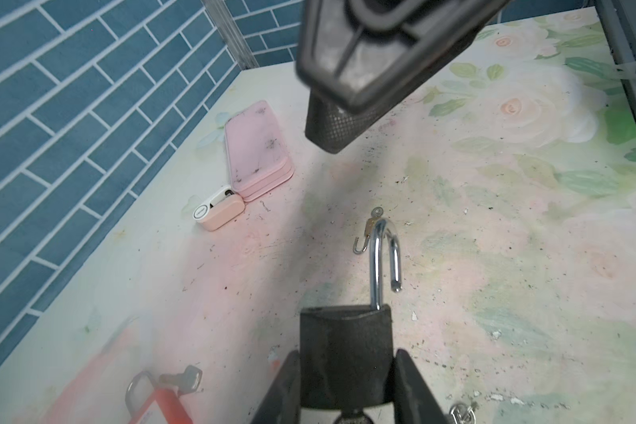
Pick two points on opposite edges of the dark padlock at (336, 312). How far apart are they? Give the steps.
Actual span: about 3.0 cm
Edges: (302, 310), (390, 316)
Apparent span = sqrt((390 - 302)^2 + (316 - 310)^2) = 88 px
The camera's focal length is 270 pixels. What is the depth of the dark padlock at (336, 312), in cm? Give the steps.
Depth = focal length * actual span / apparent span = 270 * 3.0 / 88 = 9.2 cm
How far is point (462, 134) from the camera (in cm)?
33.7
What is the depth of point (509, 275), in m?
0.231
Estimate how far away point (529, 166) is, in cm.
28.3
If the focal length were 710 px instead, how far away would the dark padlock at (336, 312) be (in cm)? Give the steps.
Depth = focal length * actual span / apparent span = 710 * 3.0 / 88 = 24.2 cm
